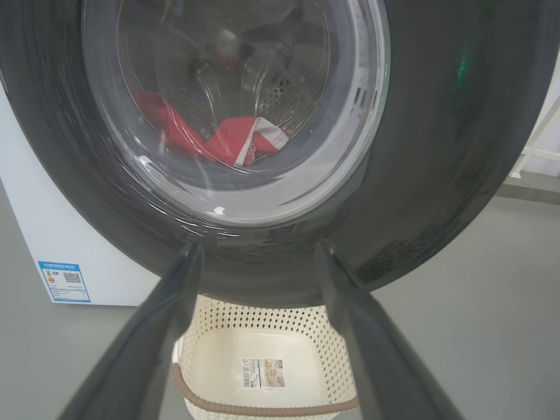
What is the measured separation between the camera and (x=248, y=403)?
0.480m

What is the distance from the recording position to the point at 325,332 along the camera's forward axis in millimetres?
536

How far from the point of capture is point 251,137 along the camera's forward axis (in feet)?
1.549

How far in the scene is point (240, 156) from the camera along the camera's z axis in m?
0.475

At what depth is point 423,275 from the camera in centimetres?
90.9

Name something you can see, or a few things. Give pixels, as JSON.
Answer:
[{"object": "door", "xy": [440, 146]}]
